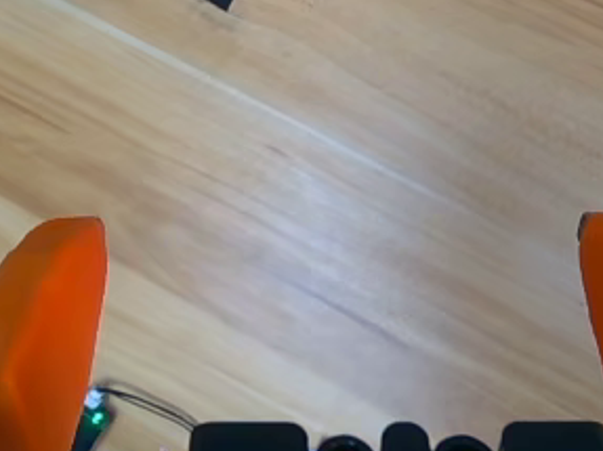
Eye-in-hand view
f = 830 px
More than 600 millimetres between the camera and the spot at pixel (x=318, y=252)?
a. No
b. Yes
a
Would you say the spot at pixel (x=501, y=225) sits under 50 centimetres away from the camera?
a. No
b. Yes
b
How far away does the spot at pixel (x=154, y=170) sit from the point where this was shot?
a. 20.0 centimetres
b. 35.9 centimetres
b
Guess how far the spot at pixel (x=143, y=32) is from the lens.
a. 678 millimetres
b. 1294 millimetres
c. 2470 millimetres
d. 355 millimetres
d
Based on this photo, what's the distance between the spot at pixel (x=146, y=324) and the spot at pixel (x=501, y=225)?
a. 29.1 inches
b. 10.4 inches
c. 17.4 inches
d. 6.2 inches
d
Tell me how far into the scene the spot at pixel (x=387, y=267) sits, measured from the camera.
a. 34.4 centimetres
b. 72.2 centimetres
a
